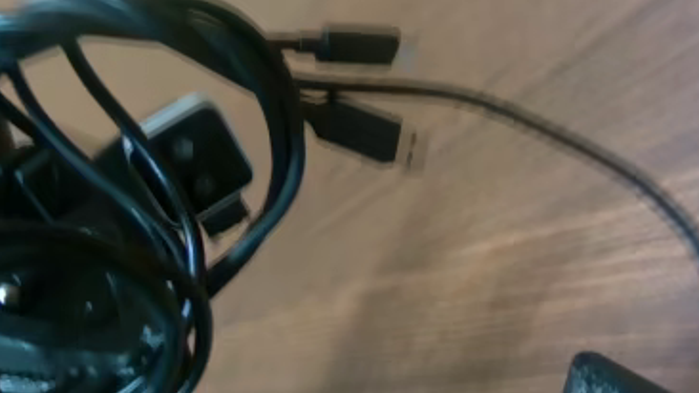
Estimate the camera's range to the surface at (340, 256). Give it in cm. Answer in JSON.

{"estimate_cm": 51.7}

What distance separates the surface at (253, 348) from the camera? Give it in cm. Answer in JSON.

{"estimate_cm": 58.0}

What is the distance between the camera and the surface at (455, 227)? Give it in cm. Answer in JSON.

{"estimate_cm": 42.5}

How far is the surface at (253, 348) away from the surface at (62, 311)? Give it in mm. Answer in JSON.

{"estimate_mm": 418}

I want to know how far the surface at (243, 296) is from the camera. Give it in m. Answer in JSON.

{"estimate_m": 0.625}

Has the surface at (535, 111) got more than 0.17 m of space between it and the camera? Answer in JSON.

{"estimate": true}

